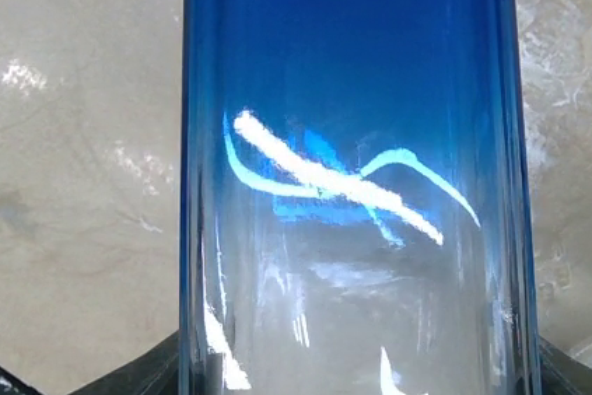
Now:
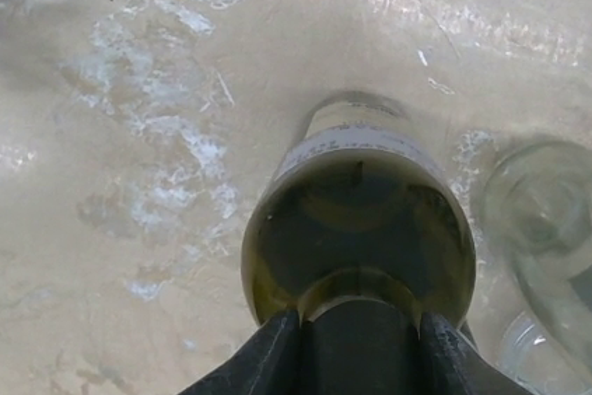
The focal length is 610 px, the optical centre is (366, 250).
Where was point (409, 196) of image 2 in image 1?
moved
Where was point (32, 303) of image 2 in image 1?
hidden
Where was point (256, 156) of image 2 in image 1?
[586, 187]
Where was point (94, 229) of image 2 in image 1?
hidden
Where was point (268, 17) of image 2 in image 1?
out of view
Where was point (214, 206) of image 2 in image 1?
hidden
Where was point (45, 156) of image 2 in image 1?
hidden
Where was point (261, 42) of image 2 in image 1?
out of view
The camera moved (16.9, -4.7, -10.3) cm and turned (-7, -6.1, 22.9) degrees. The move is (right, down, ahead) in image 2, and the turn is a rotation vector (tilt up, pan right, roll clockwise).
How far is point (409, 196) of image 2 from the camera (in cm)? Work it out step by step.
Match in image 1: it moved, so can't triangulate
Depth by eye ≈ 16.7 cm
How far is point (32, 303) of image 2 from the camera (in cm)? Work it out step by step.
Match in image 1: hidden, so can't triangulate
Depth by eye ≈ 39.3 cm
